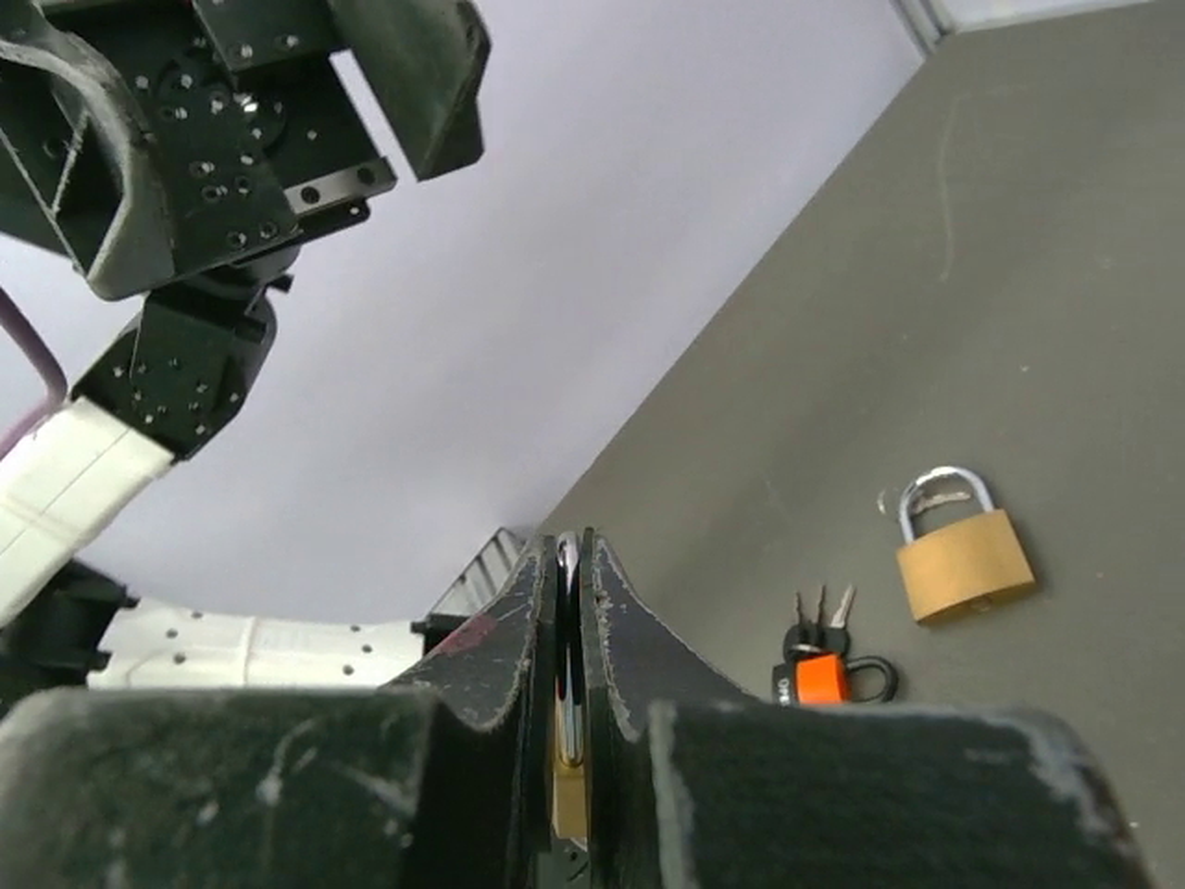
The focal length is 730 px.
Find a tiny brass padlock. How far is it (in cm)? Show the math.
Position in the image: (969, 565)
Edge pixels: (899, 559), (1009, 523)
Apparent size = sqrt((1009 - 899)**2 + (559 - 523)**2) = 116 px
Actual size ~ 6.3 cm
Depth = focal length * actual size / apparent size = 730 * 6.3 / 116 = 39.6 cm
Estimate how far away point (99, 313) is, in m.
0.622
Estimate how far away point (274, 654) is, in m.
0.455
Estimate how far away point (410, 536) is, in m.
0.797
